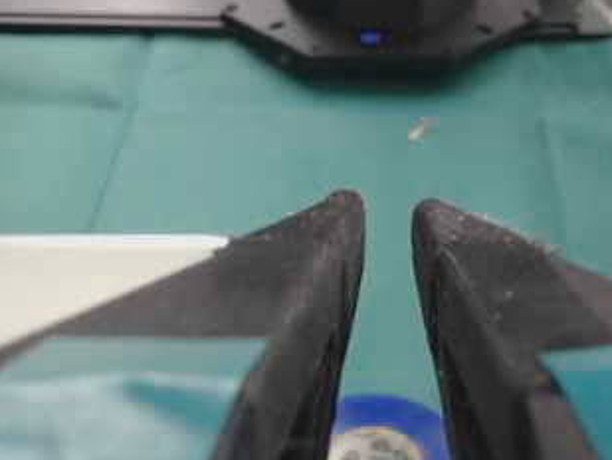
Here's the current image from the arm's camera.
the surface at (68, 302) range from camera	0.572 m.
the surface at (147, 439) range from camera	0.091 m.
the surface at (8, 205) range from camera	0.669 m.
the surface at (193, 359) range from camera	0.102 m.
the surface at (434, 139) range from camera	0.722 m.
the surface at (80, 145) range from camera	0.720 m.
